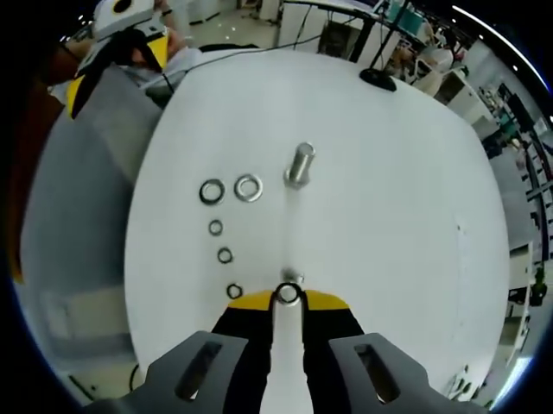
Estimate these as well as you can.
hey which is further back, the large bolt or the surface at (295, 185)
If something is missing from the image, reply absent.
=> The surface at (295, 185).
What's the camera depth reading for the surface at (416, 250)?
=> Approx. 22.1 cm.
